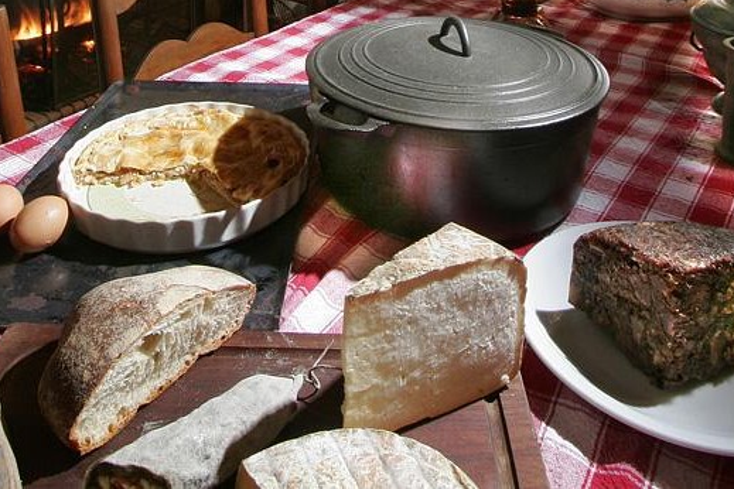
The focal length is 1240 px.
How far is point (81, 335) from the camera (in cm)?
89.7
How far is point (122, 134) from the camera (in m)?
1.217
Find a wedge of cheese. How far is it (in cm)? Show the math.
Pixel: (432, 330)
Opposite edges: (344, 424), (507, 249)
Size in pixels = √((507 − 344)² + (424 − 249)²) = 239 px
True size ≈ 17.1 cm
Distance from the camera = focal length × true size / size in pixels = 1240 × 17.1 / 239 = 88.7 cm
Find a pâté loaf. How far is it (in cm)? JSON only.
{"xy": [682, 296], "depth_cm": 90.8}
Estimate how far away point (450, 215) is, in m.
1.071
